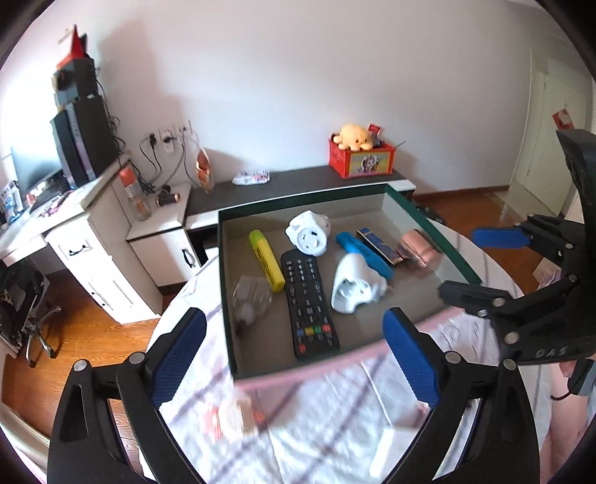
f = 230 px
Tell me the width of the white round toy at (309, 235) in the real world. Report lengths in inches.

2.0

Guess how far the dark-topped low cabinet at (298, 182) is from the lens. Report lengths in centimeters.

112.3

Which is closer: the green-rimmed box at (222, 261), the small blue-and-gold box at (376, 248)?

green-rimmed box

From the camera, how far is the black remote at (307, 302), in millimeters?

241

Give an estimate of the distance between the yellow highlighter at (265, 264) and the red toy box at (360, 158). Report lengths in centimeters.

100.3

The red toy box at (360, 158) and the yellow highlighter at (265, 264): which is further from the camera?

red toy box

